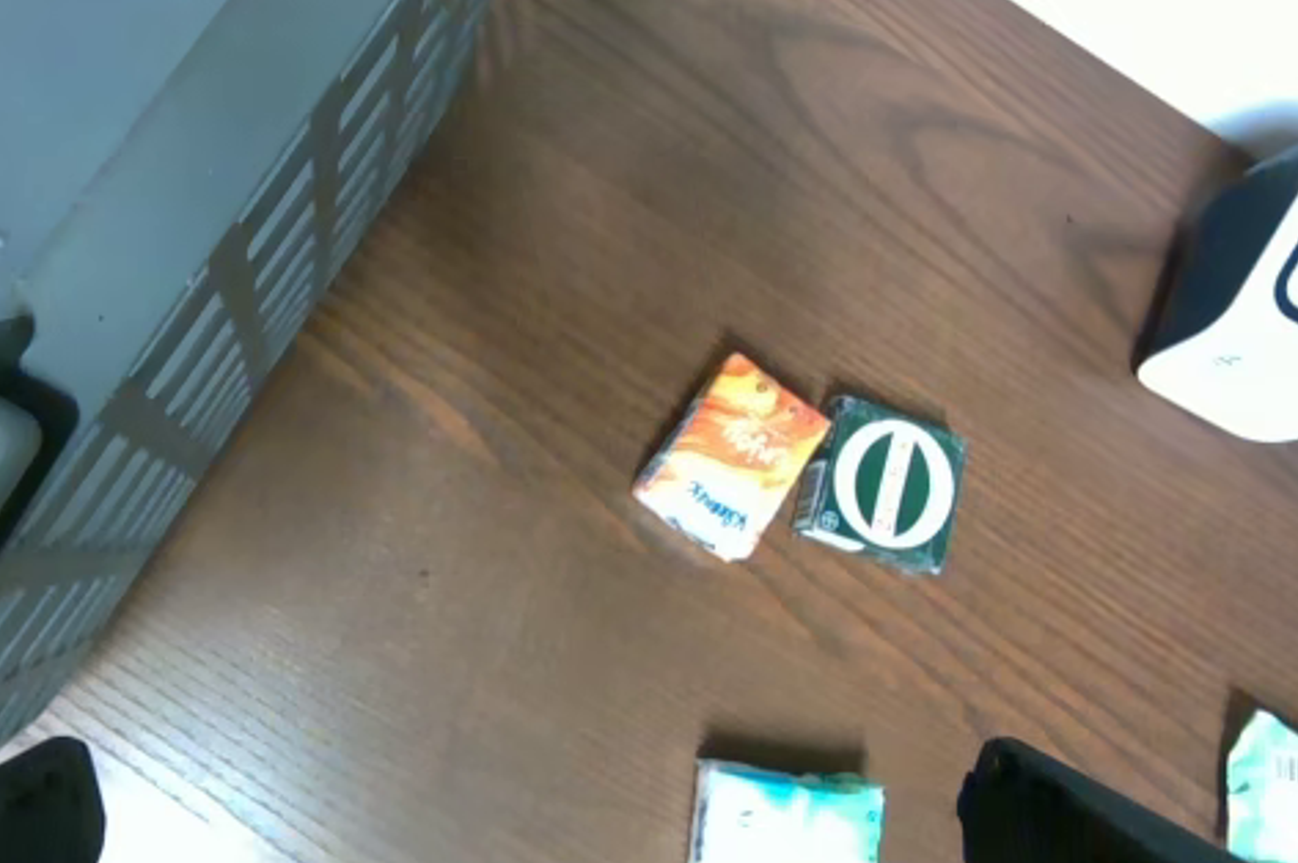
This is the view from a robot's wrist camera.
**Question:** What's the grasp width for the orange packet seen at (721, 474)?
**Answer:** approx. 5.3cm

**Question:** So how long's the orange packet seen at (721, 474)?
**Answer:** approx. 7.4cm

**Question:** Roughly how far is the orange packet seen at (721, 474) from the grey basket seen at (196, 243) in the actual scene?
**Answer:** approx. 24.6cm

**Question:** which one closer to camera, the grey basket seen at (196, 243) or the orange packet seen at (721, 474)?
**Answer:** the grey basket

